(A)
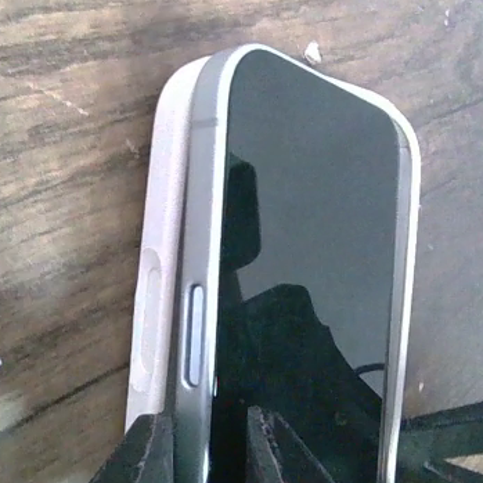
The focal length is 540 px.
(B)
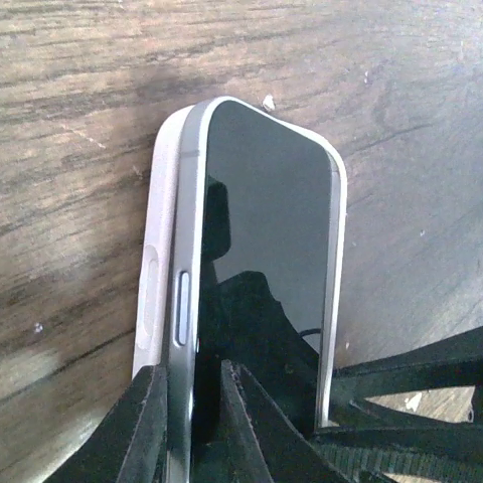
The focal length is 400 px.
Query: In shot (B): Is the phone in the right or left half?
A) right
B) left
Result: B)
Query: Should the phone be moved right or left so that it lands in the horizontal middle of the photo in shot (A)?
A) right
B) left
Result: A)
